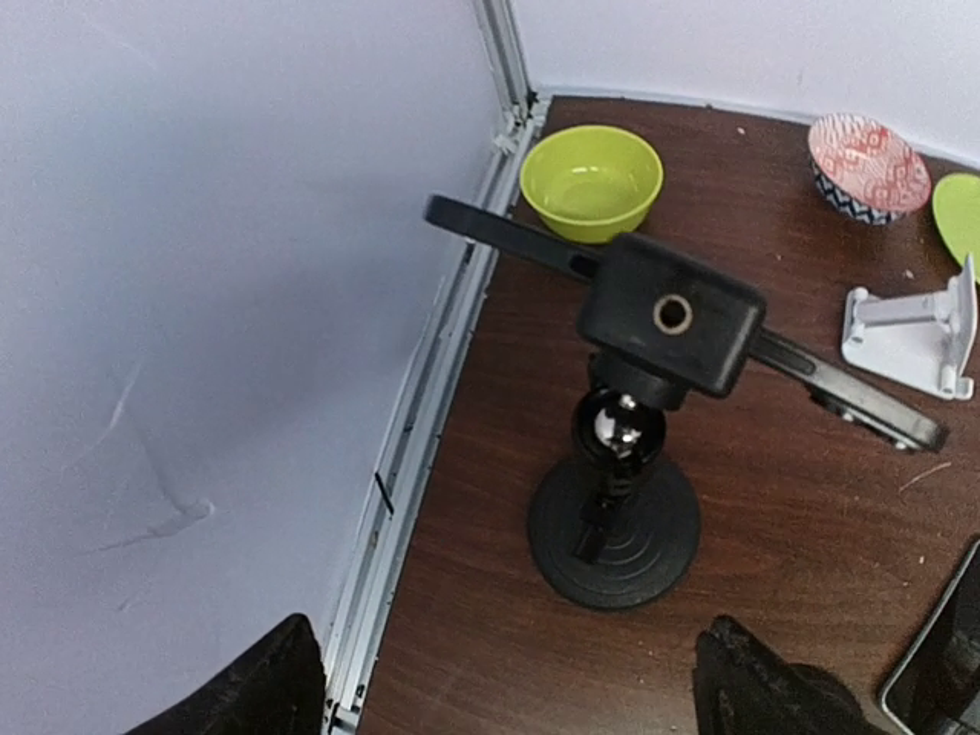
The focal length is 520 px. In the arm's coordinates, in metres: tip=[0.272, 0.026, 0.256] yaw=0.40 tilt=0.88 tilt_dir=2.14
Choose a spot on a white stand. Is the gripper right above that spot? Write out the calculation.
White stand: at (916, 337)
Spot straight below the gripper: (583, 622)
Gap right in the picture ≈ 0.280 m
Gap up in the picture ≈ 0.177 m
Picture right, in the arm's axes = (cos(yaw), sin(yaw)) = (cos(0.40), sin(0.40)) = (0.921, 0.389)
Picture up, in the arm's axes = (-sin(yaw), cos(yaw)) = (-0.389, 0.921)
Move = gap right · picture right + gap up · picture up = 0.280 · (0.921, 0.389) + 0.177 · (-0.389, 0.921) = (0.189, 0.272) m
Target = tip + move = (0.272, 0.026) + (0.189, 0.272) = (0.461, 0.298) m
Length of the move = √(0.189² + 0.272²) = 0.331 m
Lined up (within 0.02 m)? 0.331 ≥ 0.02, so no
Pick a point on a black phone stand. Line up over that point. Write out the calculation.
Black phone stand: at (613, 529)
Spot straight below the gripper: (583, 622)
Gap right in the picture ≈ 0.022 m
Gap up in the picture ≈ 0.057 m
Picture right, in the arm's axes = (cos(yaw), sin(yaw)) = (cos(0.40), sin(0.40)) = (0.921, 0.389)
Picture up, in the arm's axes = (-sin(yaw), cos(yaw)) = (-0.389, 0.921)
Move = gap right · picture right + gap up · picture up = 0.022 · (0.921, 0.389) + 0.057 · (-0.389, 0.921) = (-0.002, 0.061) m
Target = tip + move = (0.272, 0.026) + (-0.002, 0.061) = (0.270, 0.087) m
Length of the move = √((-0.002)² + 0.061²) = 0.061 m
Lined up before moving (within 0.02 m)? 0.061 ≥ 0.02, so no
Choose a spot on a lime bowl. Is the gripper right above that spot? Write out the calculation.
Lime bowl: at (590, 176)
Spot straight below the gripper: (583, 622)
Gap right in the picture ≈ 0.029 m
Gap up in the picture ≈ 0.355 m
Picture right, in the arm's axes = (cos(yaw), sin(yaw)) = (cos(0.40), sin(0.40)) = (0.921, 0.389)
Picture up, in the arm's axes = (-sin(yaw), cos(yaw)) = (-0.389, 0.921)
Move = gap right · picture right + gap up · picture up = 0.029 · (0.921, 0.389) + 0.355 · (-0.389, 0.921) = (-0.111, 0.338) m
Target = tip + move = (0.272, 0.026) + (-0.111, 0.338) = (0.161, 0.364) m
Length of the move = √((-0.111)² + 0.338²) = 0.356 m
Lined up (within 0.02 m)? 0.356 ≥ 0.02, so no
